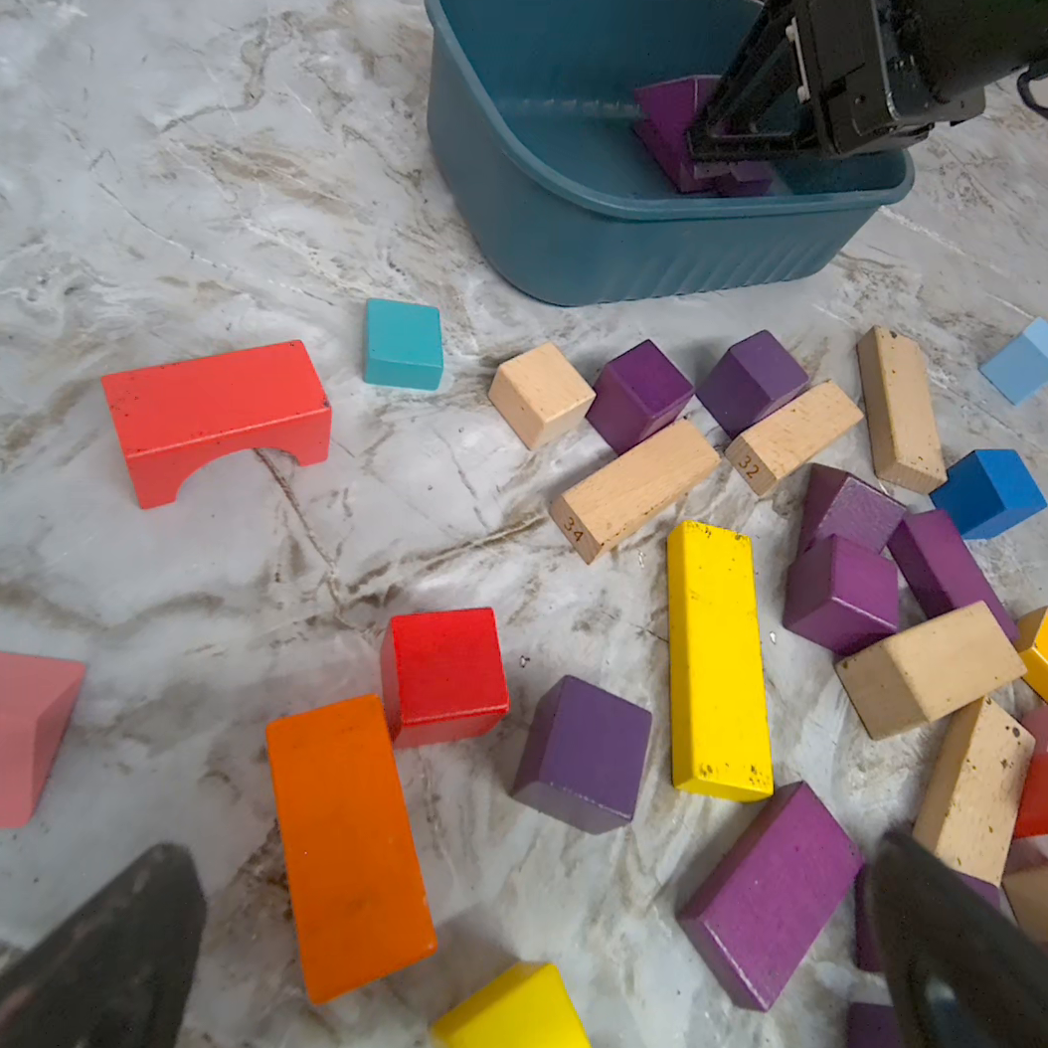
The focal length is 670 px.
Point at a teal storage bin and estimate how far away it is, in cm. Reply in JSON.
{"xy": [550, 37], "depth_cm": 35.2}
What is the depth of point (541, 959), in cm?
18.2
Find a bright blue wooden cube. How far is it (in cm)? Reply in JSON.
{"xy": [987, 492], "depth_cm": 29.8}
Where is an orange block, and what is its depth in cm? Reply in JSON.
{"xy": [358, 895], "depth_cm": 15.3}
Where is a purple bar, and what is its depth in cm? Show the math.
Pixel: (769, 899)
Edges: (713, 974), (836, 821)
Apparent size = sqrt((836 - 713)**2 + (974 - 821)**2) = 196 px
Physical size ~ 5.8 cm
Depth = focal length * physical size / apparent size = 670 * 5.8 / 196 = 19.8 cm
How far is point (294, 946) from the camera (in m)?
0.168
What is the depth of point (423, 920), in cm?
15.4
